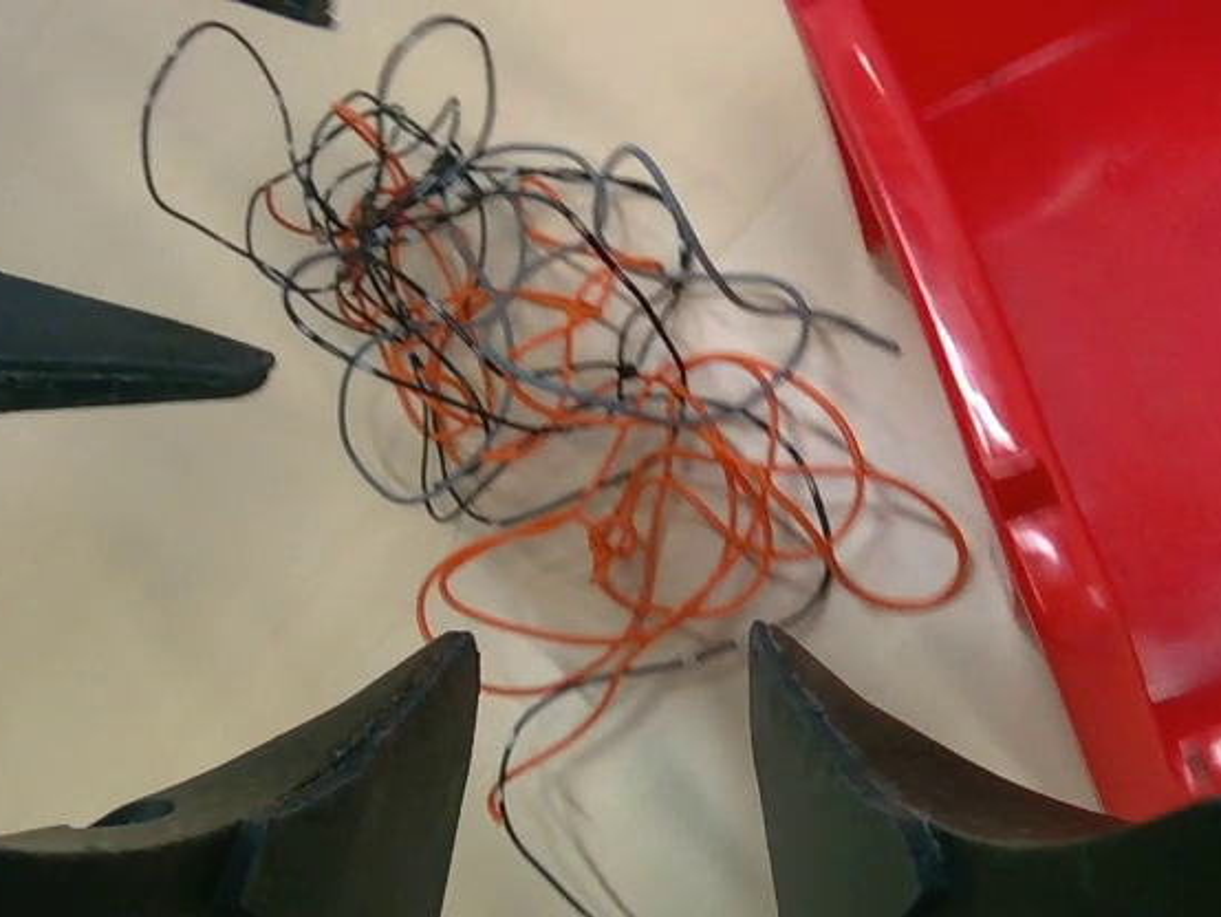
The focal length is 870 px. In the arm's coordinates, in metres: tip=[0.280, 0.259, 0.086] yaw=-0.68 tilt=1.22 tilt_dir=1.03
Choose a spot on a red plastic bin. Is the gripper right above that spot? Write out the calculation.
Red plastic bin: pixel (1100, 181)
Where the gripper would land: (716, 693)
Offset right in the image ≈ 0.096 m
Offset up in the image ≈ 0.102 m
Image right, in the arm's axes = (cos(yaw), sin(yaw)) = (cos(-0.68), sin(-0.68)) = (0.778, -0.629)
Image up, in the arm's axes = (-sin(yaw), cos(yaw)) = (0.629, 0.778)
Move = offset right × image right + offset up × image up = 0.096 × (0.778, -0.629) + 0.102 × (0.629, 0.778) = (0.139, 0.019) m
New position = tip + move = (0.280, 0.259) + (0.139, 0.019) = (0.419, 0.278) m
Length of the move = √(0.139² + 0.019²) = 0.140 m
Lined up (within 0.02 m)? 0.140 ≥ 0.02, so no
